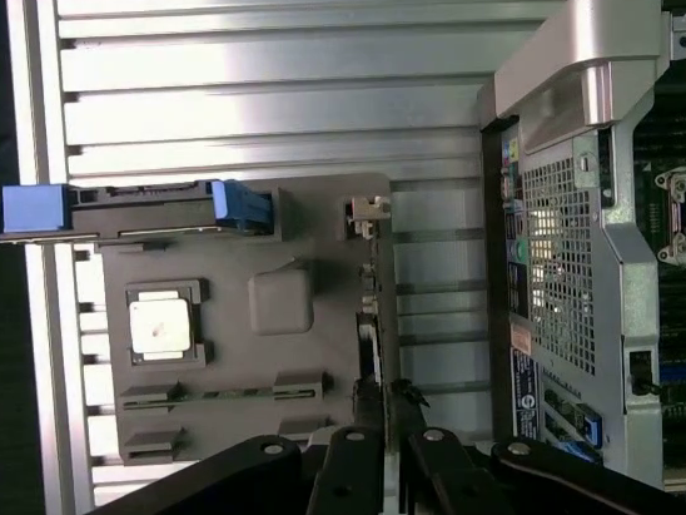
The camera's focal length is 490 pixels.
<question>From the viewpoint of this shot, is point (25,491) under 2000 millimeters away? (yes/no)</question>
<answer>yes</answer>
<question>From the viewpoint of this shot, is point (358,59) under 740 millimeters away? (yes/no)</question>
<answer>yes</answer>
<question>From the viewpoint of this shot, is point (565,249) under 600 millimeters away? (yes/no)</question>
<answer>yes</answer>
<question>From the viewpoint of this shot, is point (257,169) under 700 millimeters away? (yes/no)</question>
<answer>yes</answer>
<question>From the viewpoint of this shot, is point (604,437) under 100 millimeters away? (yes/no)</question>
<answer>no</answer>
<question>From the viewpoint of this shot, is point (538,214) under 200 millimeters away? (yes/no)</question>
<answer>no</answer>
